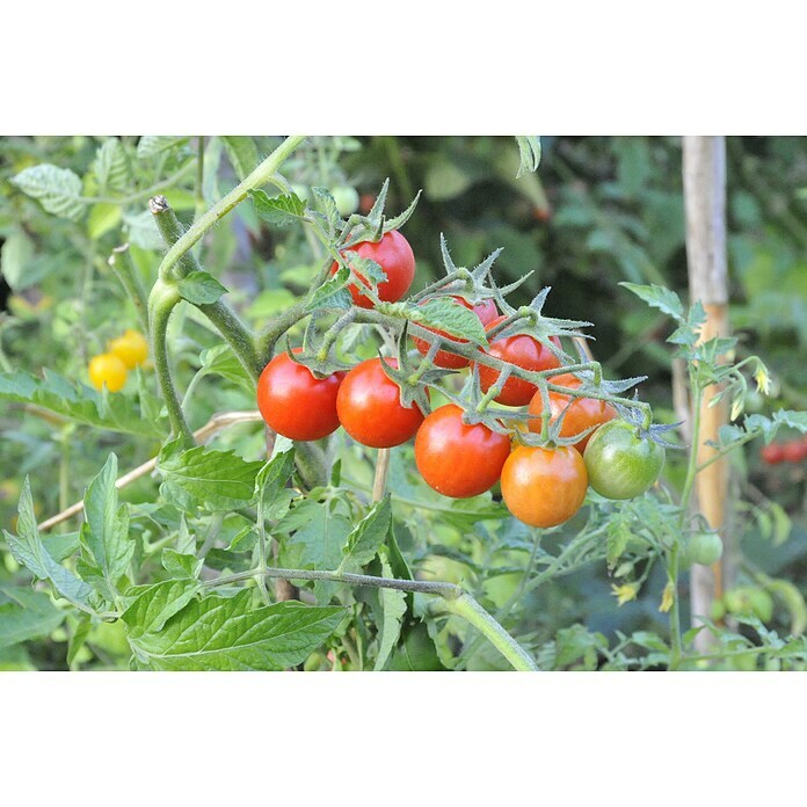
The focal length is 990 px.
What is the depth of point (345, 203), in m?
1.070
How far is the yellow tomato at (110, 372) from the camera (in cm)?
92.4
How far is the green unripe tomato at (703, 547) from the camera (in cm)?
64.6
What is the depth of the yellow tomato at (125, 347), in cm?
97.8
